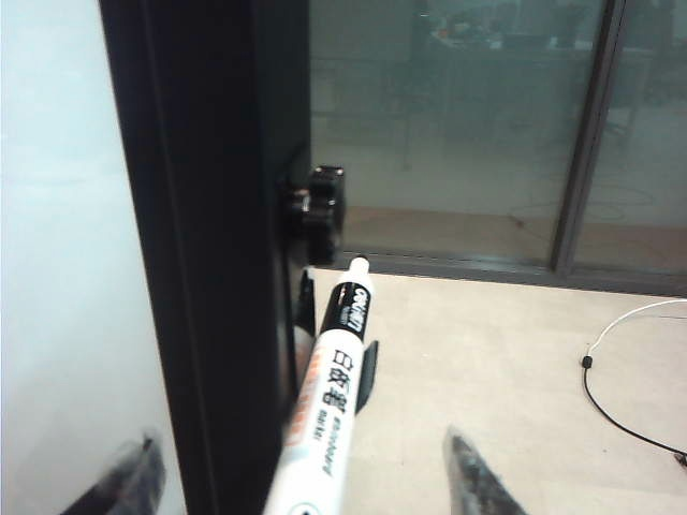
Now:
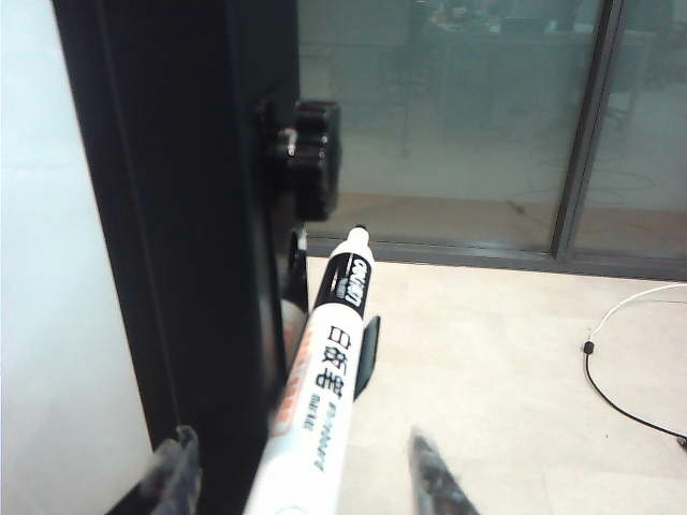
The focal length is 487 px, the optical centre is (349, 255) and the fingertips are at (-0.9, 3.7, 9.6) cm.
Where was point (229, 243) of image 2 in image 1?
[254, 281]
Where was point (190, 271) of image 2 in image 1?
[221, 303]
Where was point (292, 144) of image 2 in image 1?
[306, 205]
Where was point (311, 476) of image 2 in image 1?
[321, 479]
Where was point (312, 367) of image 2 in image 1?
[320, 386]
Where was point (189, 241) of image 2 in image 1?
[221, 279]
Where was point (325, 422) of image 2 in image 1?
[331, 433]
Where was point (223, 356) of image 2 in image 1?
[246, 375]
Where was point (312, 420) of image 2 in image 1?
[320, 432]
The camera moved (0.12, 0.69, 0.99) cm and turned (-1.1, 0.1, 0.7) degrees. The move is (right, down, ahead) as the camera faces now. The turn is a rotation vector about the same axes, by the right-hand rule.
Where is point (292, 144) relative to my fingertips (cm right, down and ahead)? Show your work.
Match in image 1: (306, 205)
Lens distortion: small
With the camera's turn undone = (306, 205) rotated by (1.1, -0.1, -0.7) degrees = (304, 196)
Disparity in y = 196 - 144 = 52 px
Pixels from centre = 196 - 255 = -59 px
Depth = (focal length · move down - pixels from centre · move ahead) / disparity = (487 · 0.69 - (-59) · 0.99) / 52 = (336.03 - (-58.41)) / 52 = 394.44 / 52 = 7.6 cm
Right of the camera = (x - centre x) · depth / focal length = (292 - 349) · 7.6 / 487 = -0.9 cm
Down from the camera = (y - centre y) · depth / focal length = (144 - 255) · 7.6 / 487 = -1.7 cm
From the fingertips = (right, down, depth) - fingertips = (-0.9, -1.7, 7.6) - (-0.9, 3.7, 9.6) = (0.0, -5.4, -2.0) cm
Between the fingers? no
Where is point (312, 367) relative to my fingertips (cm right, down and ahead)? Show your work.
Match in image 1: (320, 386)
Lens distortion: small
With the camera's turn undone = (320, 386) rotated by (1.1, -0.1, -0.7) degrees = (321, 376)
Disparity in x = 321 - 312 = 9 px, too small to triangulate
Depth by eye ≈ 9.9 cm
Right of the camera = (x - centre x) · depth / focal length = (312 - 349) · 9.9 / 487 = -0.8 cm
Down from the camera = (y - centre y) · depth / focal length = (367 - 255) · 9.9 / 487 = 2.3 cm
From the fingertips = (right, down, depth) - fingertips = (-0.8, 2.3, 9.9) - (-0.9, 3.7, 9.6) = (0.1, -1.4, 0.3) cm
Between the fingers? maybe
